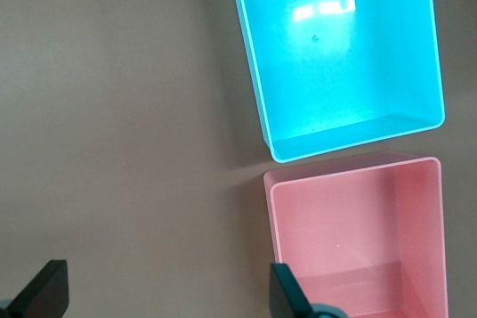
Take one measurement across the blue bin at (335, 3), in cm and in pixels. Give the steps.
True size ≈ 24.4 cm
Edge pixels: (245, 47), (434, 27)
Size in pixels = sqrt((434 - 245)^2 + (47 - 27)^2) = 190 px
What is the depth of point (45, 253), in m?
0.603
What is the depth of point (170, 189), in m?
0.583
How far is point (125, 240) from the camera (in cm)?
59.9
